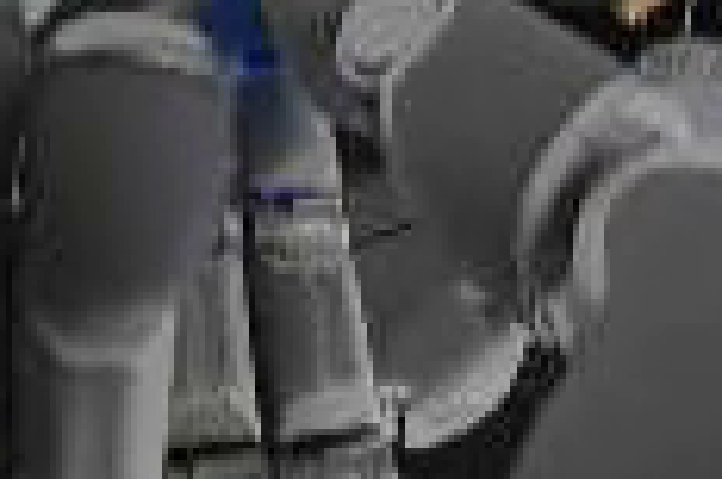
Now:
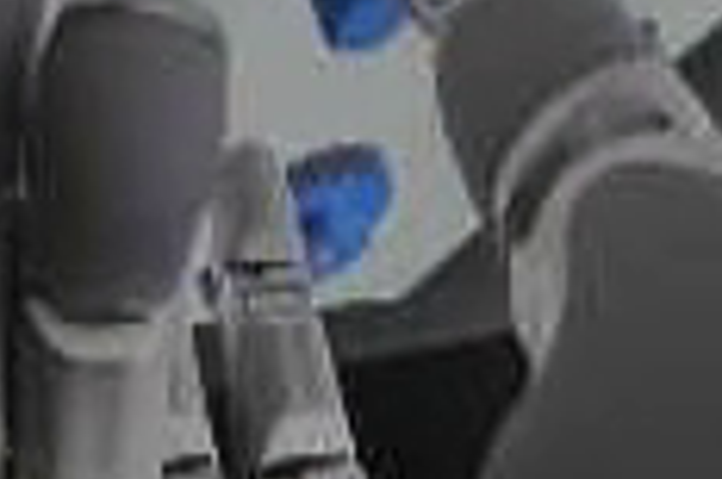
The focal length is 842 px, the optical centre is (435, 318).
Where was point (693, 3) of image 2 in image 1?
out of view
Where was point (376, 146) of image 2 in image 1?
out of view
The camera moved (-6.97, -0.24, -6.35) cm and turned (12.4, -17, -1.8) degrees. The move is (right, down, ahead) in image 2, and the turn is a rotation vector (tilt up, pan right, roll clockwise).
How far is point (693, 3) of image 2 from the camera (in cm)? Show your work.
In image 1: out of view, so can't triangulate
Estimated depth ≈ 31.6 cm
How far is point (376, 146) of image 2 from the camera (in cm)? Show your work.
In image 1: out of view, so can't triangulate
Estimated depth ≈ 28.5 cm
